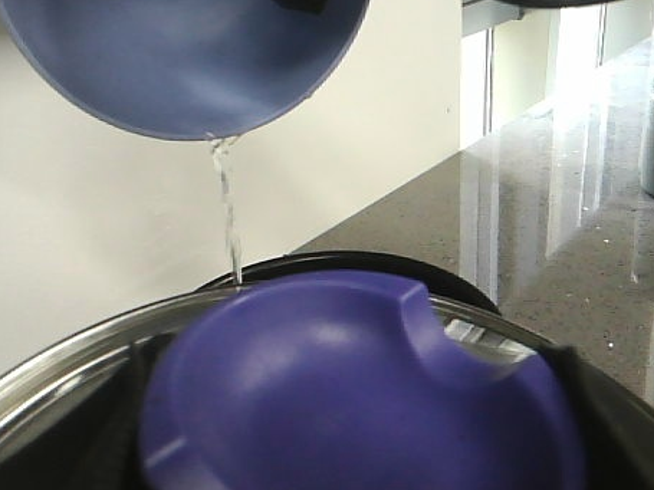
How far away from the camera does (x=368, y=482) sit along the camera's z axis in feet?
0.29

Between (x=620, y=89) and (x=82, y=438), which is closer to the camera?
(x=82, y=438)

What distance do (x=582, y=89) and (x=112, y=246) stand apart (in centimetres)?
88.4

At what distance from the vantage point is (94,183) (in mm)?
511

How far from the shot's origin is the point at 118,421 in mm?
85

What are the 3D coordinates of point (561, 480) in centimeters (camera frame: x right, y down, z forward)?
(2.7, 2.7, 8.4)

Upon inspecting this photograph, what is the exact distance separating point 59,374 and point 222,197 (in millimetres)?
432

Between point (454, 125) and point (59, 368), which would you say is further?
point (454, 125)

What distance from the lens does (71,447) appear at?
0.258 feet

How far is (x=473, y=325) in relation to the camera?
0.643ft

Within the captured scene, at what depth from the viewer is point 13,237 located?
18.74 inches

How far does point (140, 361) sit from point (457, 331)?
11.5 cm

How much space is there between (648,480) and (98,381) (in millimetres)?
149

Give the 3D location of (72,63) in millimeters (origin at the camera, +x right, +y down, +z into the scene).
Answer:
(-98, -70, 276)

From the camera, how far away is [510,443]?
0.09 m

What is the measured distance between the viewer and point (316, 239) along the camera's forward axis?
72.5 cm

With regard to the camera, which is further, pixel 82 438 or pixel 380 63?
pixel 380 63
